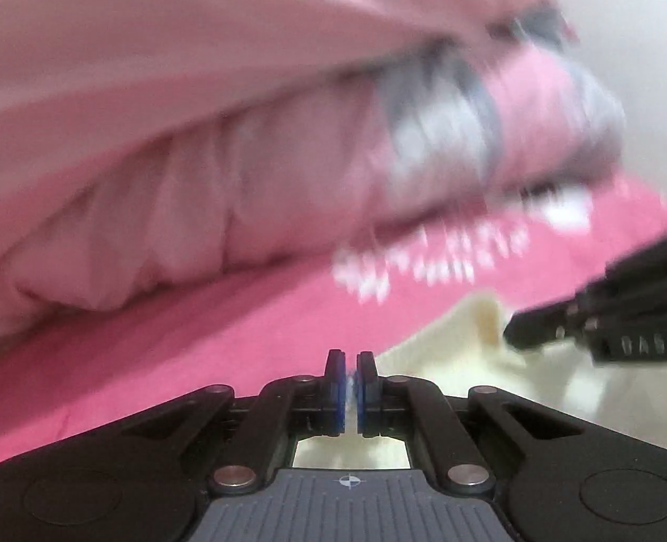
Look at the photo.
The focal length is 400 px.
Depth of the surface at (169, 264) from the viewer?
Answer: Around 24.9 cm.
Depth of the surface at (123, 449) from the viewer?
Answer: Around 6.3 cm.
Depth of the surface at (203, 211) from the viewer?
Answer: Around 24.4 cm.
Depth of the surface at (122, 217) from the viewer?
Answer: Around 21.4 cm.
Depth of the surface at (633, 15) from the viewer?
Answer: Around 88.1 cm.
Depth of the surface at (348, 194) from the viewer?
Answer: Around 28.6 cm.
